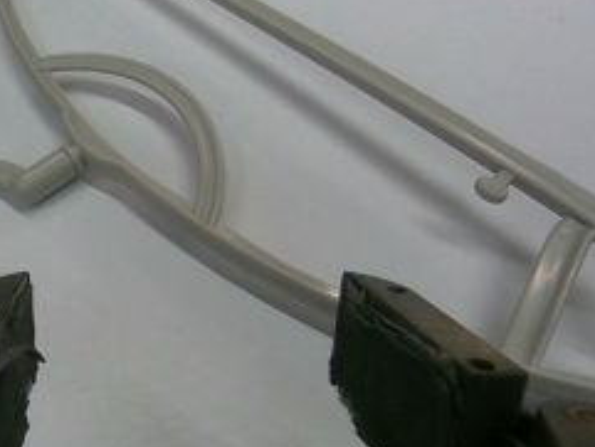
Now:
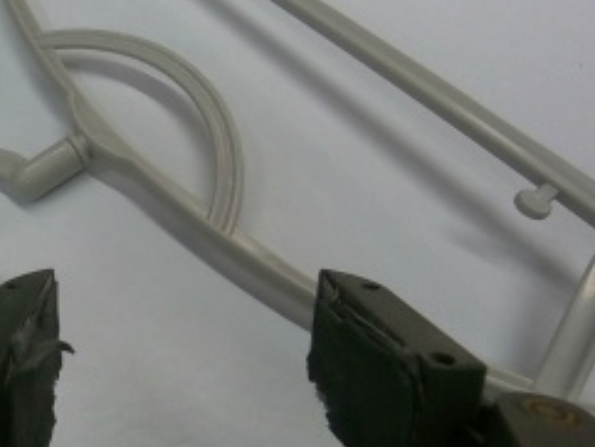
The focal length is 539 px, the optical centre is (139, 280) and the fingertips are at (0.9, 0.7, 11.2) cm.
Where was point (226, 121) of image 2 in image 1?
[209, 130]
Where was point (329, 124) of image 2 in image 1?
[305, 129]
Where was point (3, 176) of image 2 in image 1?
[4, 184]
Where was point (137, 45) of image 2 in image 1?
[126, 65]
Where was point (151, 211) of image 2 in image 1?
[141, 212]
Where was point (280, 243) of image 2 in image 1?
[262, 237]
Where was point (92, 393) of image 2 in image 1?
[81, 387]
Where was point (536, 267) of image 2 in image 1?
[498, 248]
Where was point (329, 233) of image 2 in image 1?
[308, 226]
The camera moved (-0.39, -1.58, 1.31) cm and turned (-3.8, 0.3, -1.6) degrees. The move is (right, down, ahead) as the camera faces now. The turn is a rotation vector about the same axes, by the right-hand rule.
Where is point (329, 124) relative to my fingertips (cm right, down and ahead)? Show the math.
Same point in image 1: (305, 129)
Lens distortion: small
Without the rotation = (305, 129) rotated by (3.8, -0.3, 1.6) degrees = (310, 95)
Disparity in y = 95 - 124 = -29 px
Pixels from centre = 95 - 280 = -185 px
Depth = (focal length × move down - pixels from centre × move ahead) / disparity = (539 × (-1.58) - (-185) × 1.31) / (-29) = (-851.62 - (-242.35)) / (-29) = -609.27 / (-29) = 21.0 cm
Right of the camera = (x - centre x) × depth / focal length = (329 - 139) × 21.0 / 539 = 7.4 cm
Down from the camera = (y - centre y) × depth / focal length = (124 - 280) × 21.0 / 539 = -6.1 cm
Offset = (right, down, depth) - fingertips = (7.4, -6.1, 21.0) - (0.9, 0.7, 11.2) = (6.5, -6.8, 9.8) cm
Between the fingers? no
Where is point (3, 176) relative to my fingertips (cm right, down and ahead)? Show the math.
Same point in image 1: (4, 184)
Lens distortion: small
Without the rotation = (4, 184) rotated by (3.8, -0.3, 1.6) degrees = (2, 143)
Disparity in y = 143 - 176 = -33 px
Pixels from centre = 143 - 280 = -137 px
Depth = (focal length × move down - pixels from centre × move ahead) / disparity = (539 × (-1.58) - (-137) × 1.31) / (-33) = (-851.62 - (-179.47)) / (-33) = -672.15 / (-33) = 20.4 cm
Right of the camera = (x - centre x) × depth / focal length = (3 - 139) × 20.4 / 539 = -5.1 cm
Down from the camera = (y - centre y) × depth / focal length = (176 - 280) × 20.4 / 539 = -3.9 cm
Offset = (right, down, depth) - fingertips = (-5.1, -3.9, 20.4) - (0.9, 0.7, 11.2) = (-6.0, -4.6, 9.2) cm
Between the fingers? no
